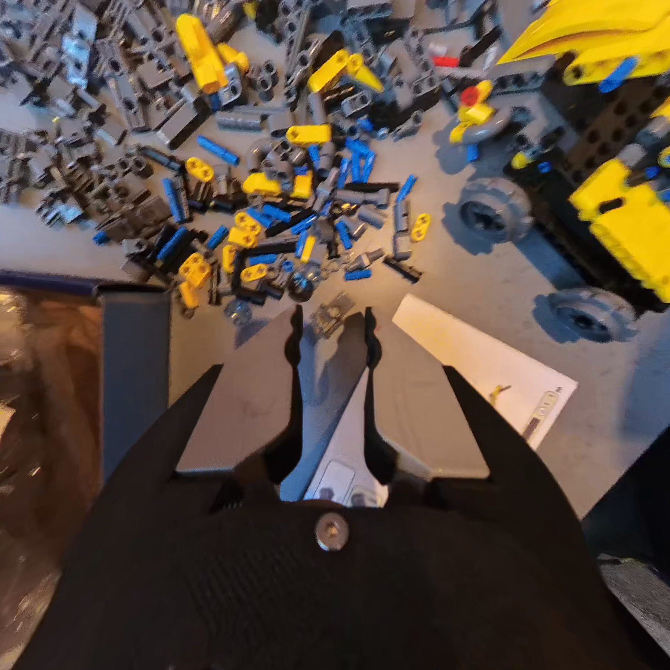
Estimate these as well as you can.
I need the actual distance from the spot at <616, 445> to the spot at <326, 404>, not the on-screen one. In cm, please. roughly 19.7 cm
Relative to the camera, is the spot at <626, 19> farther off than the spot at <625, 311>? no
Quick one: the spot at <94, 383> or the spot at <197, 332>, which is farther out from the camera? the spot at <197, 332>
